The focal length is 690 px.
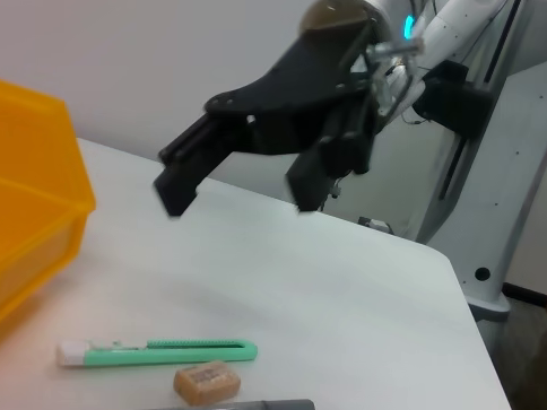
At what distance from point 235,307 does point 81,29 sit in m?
0.45

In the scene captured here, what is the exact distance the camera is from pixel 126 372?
39.4cm

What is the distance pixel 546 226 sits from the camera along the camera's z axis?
2778 millimetres

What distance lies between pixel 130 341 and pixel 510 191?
1.76 metres

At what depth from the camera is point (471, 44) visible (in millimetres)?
1903

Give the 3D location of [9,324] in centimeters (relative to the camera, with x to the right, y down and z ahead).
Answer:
(-15.3, 7.0, 40.5)

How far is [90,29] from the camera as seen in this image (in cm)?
79.3

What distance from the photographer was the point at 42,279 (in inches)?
15.83

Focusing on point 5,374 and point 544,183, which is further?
point 544,183

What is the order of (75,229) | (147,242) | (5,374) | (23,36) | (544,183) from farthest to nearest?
1. (544,183)
2. (23,36)
3. (147,242)
4. (75,229)
5. (5,374)

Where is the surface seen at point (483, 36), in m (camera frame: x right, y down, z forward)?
(0.584, -0.470, 1.925)

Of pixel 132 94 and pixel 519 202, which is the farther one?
pixel 519 202

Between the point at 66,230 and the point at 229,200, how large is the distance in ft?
1.03

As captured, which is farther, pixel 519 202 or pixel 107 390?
pixel 519 202

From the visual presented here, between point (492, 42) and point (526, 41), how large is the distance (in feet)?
0.29

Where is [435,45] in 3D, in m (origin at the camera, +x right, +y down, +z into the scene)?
(0.436, -0.430, 1.855)

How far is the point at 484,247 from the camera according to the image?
205.8 centimetres

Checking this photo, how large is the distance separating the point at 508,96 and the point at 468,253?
18.75 inches

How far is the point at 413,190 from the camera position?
2.61 m

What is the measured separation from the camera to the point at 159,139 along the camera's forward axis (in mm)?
824

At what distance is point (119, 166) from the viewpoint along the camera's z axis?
72.8 cm

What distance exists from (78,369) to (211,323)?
0.11 meters

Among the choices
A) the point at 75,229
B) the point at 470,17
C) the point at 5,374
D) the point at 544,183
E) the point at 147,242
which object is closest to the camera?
the point at 5,374
